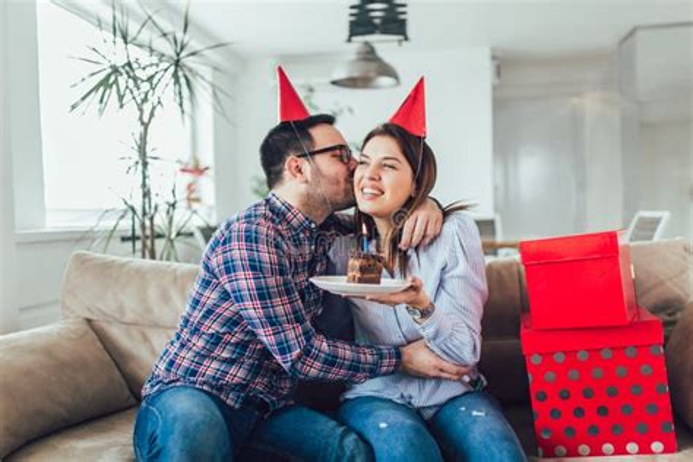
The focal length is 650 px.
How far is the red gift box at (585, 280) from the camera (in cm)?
147.7
